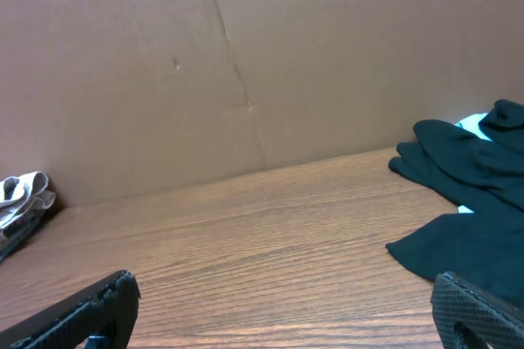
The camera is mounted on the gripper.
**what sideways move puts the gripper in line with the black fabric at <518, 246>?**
Right by 22.9 centimeters

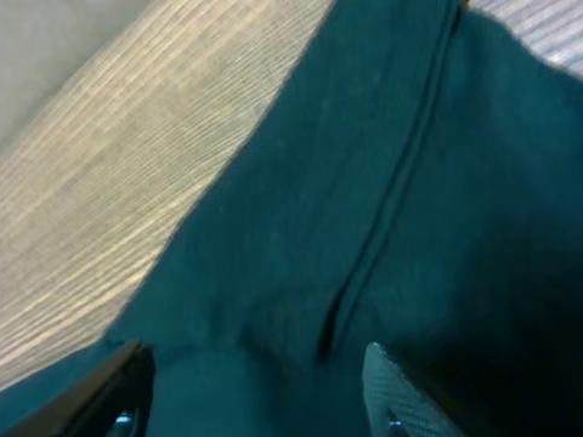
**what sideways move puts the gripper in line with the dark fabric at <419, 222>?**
Right by 5.4 centimeters

